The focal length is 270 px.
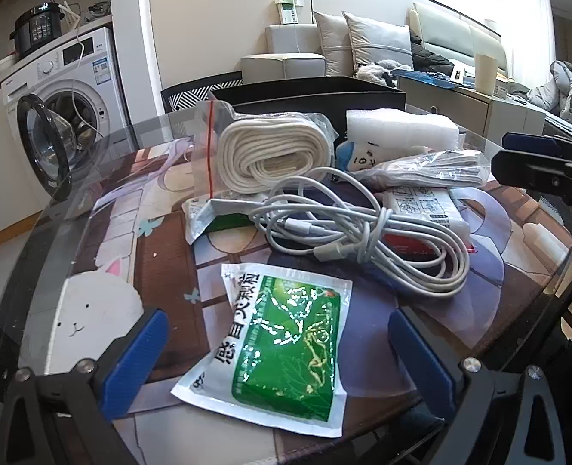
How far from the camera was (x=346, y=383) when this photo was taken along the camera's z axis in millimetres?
98

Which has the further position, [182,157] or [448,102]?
[448,102]

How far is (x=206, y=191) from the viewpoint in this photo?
19.6 cm

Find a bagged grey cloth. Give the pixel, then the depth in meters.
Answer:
(428, 170), 0.158 meters

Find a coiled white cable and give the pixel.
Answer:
(364, 230)

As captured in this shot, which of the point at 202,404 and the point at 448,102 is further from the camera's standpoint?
the point at 448,102

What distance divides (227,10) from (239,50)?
30.4cm

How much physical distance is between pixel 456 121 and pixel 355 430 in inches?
35.65

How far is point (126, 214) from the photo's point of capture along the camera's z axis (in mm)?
210

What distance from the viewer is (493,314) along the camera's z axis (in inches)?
4.36

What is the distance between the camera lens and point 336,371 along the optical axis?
97 millimetres

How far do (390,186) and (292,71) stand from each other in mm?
925

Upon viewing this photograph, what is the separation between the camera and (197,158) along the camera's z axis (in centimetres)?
18.3

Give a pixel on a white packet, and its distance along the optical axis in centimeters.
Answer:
(424, 204), 15.2 centimeters

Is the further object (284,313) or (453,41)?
(453,41)

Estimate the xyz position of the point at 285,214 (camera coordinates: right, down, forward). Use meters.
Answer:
(0.000, -0.010, 0.152)

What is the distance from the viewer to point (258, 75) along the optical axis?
3.847ft

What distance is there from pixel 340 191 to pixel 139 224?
0.556 feet

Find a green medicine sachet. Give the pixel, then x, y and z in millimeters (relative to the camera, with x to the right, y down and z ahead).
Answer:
(282,351), at (-1, 49, 101)

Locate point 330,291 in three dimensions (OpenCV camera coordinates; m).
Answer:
(0.023, 0.030, 0.132)

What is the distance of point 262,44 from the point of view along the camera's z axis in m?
1.39
